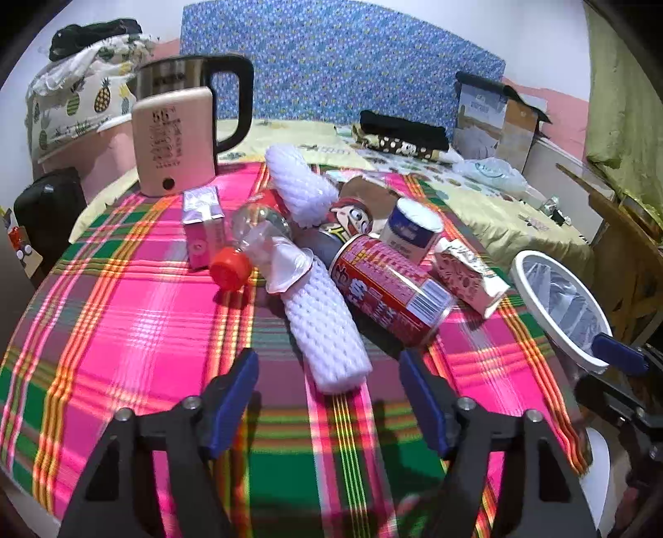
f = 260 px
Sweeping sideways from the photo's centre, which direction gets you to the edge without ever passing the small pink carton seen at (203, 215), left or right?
Right.

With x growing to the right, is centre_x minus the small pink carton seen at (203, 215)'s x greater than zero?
Yes.

